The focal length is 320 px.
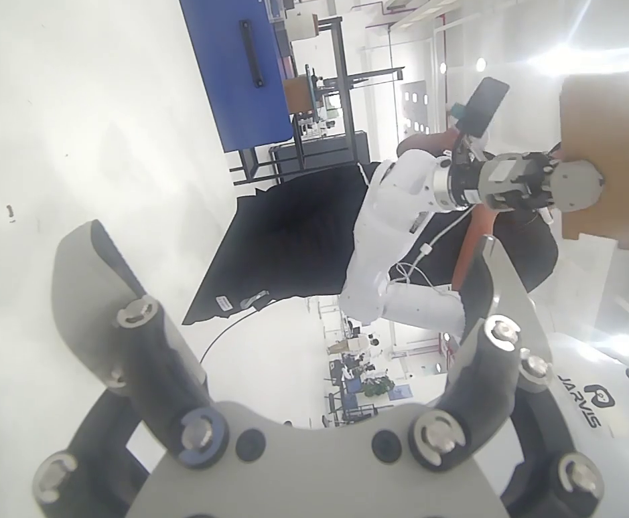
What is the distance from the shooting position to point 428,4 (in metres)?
5.763

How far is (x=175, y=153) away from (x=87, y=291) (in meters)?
0.438

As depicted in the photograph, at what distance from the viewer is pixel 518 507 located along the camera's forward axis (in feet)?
0.219

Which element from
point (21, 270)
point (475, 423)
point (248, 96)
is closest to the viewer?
point (475, 423)

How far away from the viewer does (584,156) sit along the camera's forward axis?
0.950 ft

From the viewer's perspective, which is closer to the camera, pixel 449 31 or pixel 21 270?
pixel 21 270

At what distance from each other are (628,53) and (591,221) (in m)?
5.839

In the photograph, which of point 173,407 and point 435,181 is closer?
point 173,407

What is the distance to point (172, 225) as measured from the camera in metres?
0.425

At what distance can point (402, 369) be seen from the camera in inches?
245.46

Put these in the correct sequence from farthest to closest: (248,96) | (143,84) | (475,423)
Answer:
(248,96) > (143,84) > (475,423)

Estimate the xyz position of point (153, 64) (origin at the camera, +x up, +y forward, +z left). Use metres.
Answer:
(0.273, 0.420, 0.229)

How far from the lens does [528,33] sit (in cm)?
468.0

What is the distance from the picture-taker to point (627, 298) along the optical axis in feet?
14.017

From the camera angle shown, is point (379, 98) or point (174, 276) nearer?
point (174, 276)

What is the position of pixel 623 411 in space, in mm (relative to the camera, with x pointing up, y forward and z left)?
(-190, 376, -377)

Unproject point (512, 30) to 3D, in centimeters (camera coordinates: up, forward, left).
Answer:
(392.3, 489.5, -343.2)

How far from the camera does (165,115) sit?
0.443 metres

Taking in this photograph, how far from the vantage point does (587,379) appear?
41.3 centimetres

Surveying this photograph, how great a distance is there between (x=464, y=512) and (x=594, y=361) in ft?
1.818

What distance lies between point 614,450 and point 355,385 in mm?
6032

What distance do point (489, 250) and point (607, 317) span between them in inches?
237.47

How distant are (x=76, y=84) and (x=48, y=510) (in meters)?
0.343
